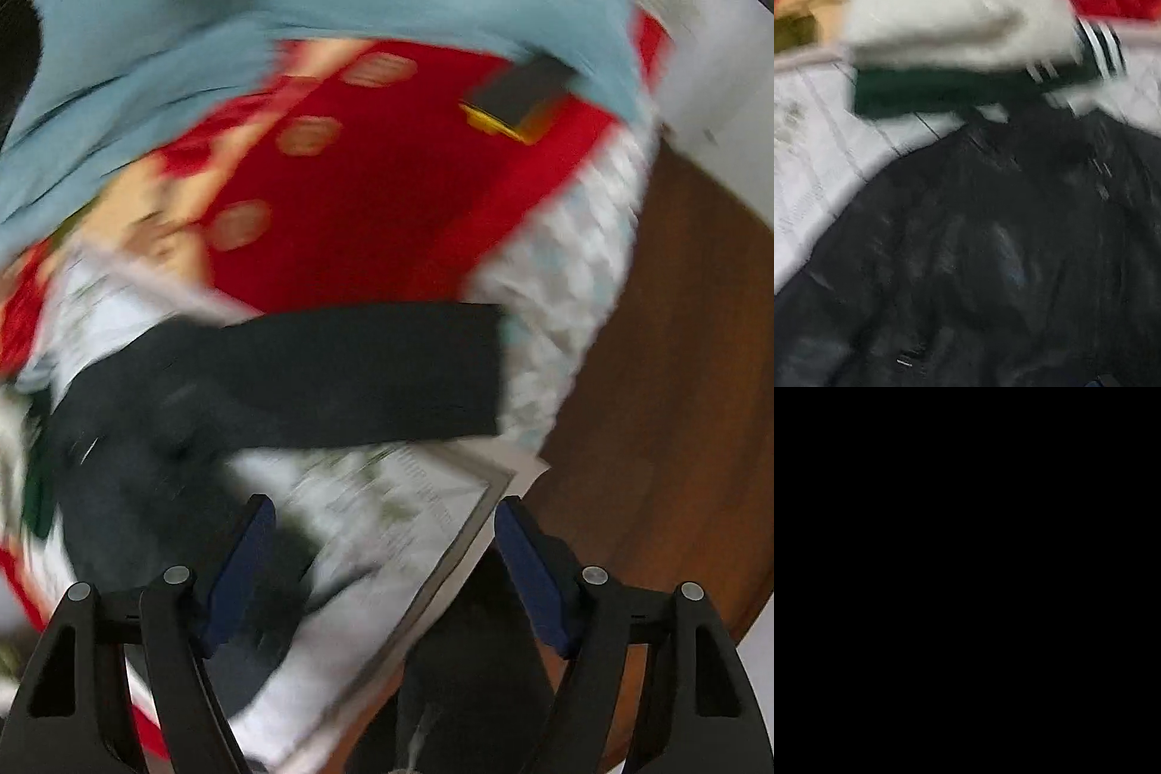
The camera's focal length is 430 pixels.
how about the point at (886, 14), is it farther than 24 centimeters from the camera
Reply YES or NO. YES.
Give me the depth of the point at (927, 43). In centimeters, please. About 44.2 centimeters.
what is distance of the point at (950, 17) to the camera
In centimeters, please. About 42.1 centimeters.
Pick the nearer of the point at (838, 355) and the point at (988, 24). The point at (838, 355).
If I drew a straight line from the point at (868, 28) to the point at (950, 17), how long would it be? In centimeters, please. About 9.0 centimeters.
